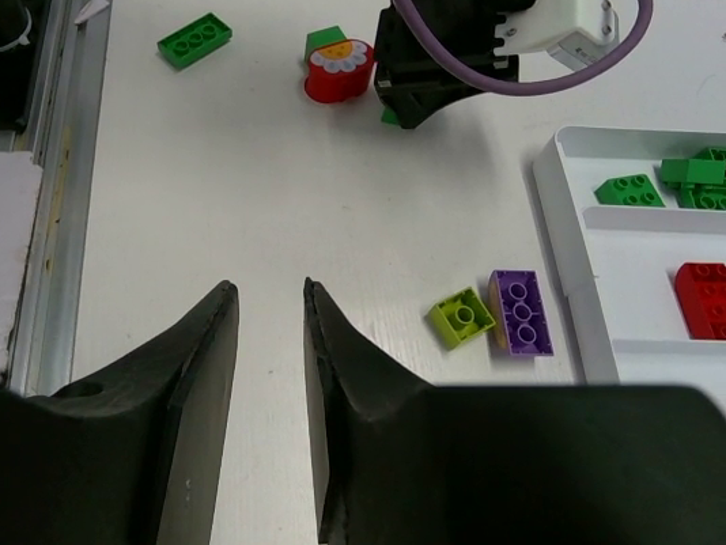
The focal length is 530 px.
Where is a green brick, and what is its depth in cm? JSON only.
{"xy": [626, 192], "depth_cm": 43.4}
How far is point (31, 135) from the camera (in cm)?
44.1
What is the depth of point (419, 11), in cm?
33.9
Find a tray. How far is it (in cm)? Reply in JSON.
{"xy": [620, 254], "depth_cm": 42.4}
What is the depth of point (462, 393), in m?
0.034
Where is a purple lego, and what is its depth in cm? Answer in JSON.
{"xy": [514, 291], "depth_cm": 39.4}
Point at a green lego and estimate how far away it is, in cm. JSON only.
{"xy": [197, 40], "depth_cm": 49.5}
